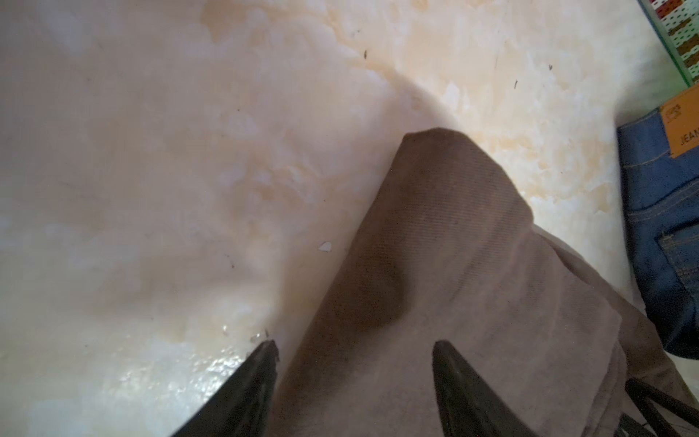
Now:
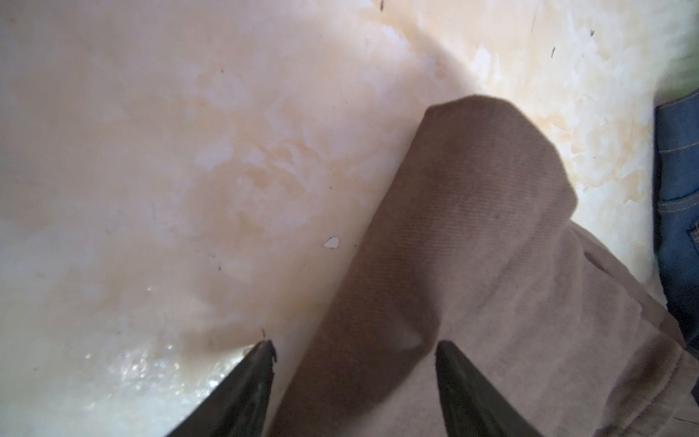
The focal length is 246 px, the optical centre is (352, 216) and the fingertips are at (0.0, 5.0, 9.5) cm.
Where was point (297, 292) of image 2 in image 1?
[297, 288]
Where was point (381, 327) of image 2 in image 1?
[365, 313]
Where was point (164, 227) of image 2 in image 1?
[190, 232]
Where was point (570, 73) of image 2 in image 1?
[533, 101]
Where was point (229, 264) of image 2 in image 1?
[241, 263]
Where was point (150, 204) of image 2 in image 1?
[180, 214]
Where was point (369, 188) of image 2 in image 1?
[356, 200]
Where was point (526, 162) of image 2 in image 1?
[479, 180]
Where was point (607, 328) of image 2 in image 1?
[579, 324]
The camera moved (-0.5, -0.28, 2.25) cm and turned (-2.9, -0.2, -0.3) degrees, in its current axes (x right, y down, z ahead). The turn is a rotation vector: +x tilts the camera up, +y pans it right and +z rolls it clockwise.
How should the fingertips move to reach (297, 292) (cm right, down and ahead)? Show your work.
Same point in image 1: (297, 288)
Lens distortion: small
With the camera's turn undone = (297, 288) rotated by (2.9, 0.2, 0.3) degrees = (298, 274)
Parallax in y = 274 - 292 = -18 px
Pixels from centre = 274 - 216 = 58 px
Depth = (focal length × move down - pixels from centre × move ahead) / parallax = (246 × (-0.28) - 58 × 2.25) / (-18) = (-68.88 - 130.5) / (-18) = -199.38 / (-18) = 11.1 cm
Right of the camera ≈ -2.5 cm
Down from the camera ≈ 3.2 cm
From the fingertips = (right, down, depth) - fingertips = (-2.5, 3.2, 11.1) - (0.0, 5.0, 9.5) = (-2.5, -1.8, 1.6) cm
Is that point where the fingertips would close? no
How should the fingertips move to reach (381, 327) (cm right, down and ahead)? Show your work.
Same point in image 1: (365, 313)
Lens distortion: small
With the camera's turn undone = (365, 313) rotated by (2.9, 0.2, 0.3) degrees = (365, 299)
Parallax in y = 299 - 327 = -28 px
Pixels from centre = 299 - 216 = 83 px
Depth = (focal length × move down - pixels from centre × move ahead) / parallax = (246 × (-0.28) - 83 × 2.25) / (-28) = (-68.88 - 186.75) / (-28) = -255.63 / (-28) = 9.1 cm
Right of the camera ≈ 1.0 cm
Down from the camera ≈ 3.9 cm
From the fingertips = (right, down, depth) - fingertips = (1.0, 3.9, 9.1) - (0.0, 5.0, 9.5) = (1.0, -1.1, -0.4) cm
Is that point where the fingertips would close? maybe
